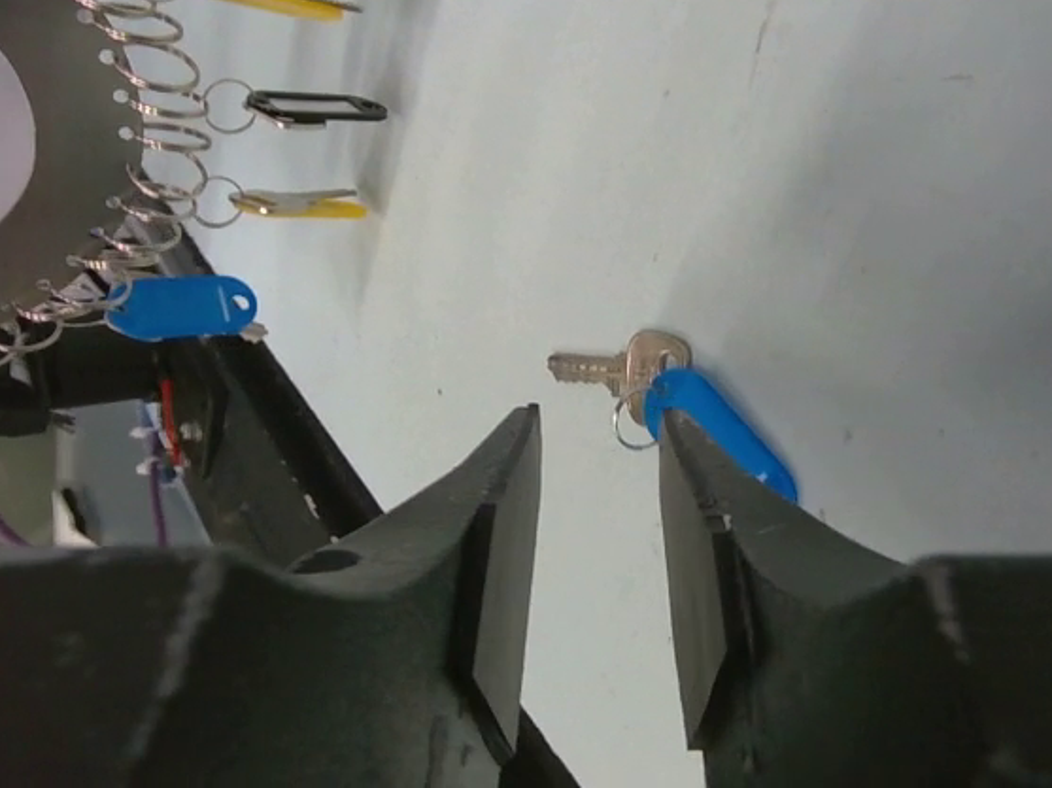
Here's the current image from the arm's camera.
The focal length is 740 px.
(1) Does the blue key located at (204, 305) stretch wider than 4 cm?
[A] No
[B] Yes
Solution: [A] No
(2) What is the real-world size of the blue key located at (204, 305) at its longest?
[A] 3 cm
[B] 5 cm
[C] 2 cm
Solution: [B] 5 cm
